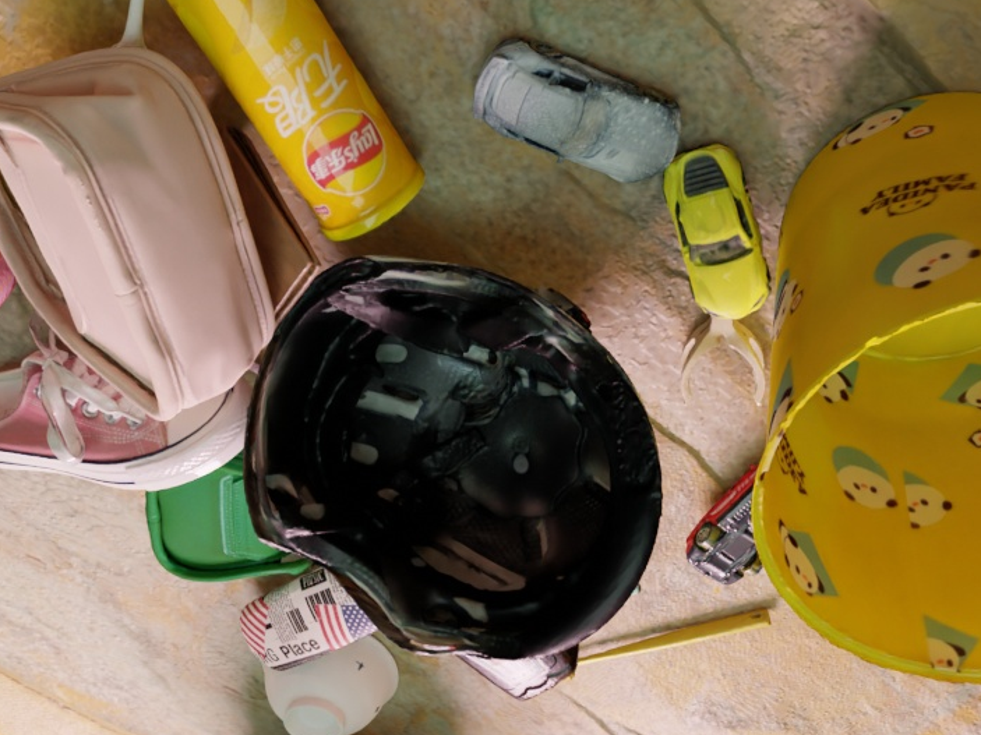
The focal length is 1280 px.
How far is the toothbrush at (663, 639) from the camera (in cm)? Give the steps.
Opposite edges: (578, 660), (770, 614)
Actual size across the view ≈ 15.4 cm
Apparent size = sqrt((770 - 578)^2 + (660 - 614)^2) = 197 px
Distance = focal length * actual size / apparent size = 1280 * 15.4 / 197 = 100.1 cm
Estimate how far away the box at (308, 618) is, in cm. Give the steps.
Opposite edges: (250, 649), (350, 595)
Actual size across the view ≈ 8.8 cm
Apparent size = sqrt((350 - 250)^2 + (649 - 595)^2) = 114 px
Distance = focal length * actual size / apparent size = 1280 * 8.8 / 114 = 98.8 cm
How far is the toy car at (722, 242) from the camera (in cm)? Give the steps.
Opposite edges: (693, 149), (743, 318)
Actual size across the view ≈ 10.4 cm
Apparent size = sqrt((743 - 693)^2 + (318 - 149)^2) = 176 px
Distance = focal length * actual size / apparent size = 1280 * 10.4 / 176 = 75.6 cm
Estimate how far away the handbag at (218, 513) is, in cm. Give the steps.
Opposite edges: (145, 497), (307, 565)
Actual size across the view ≈ 12.8 cm
Apparent size = sqrt((307 - 145)^2 + (565 - 497)^2) = 176 px
Distance = focal length * actual size / apparent size = 1280 * 12.8 / 176 = 93.1 cm
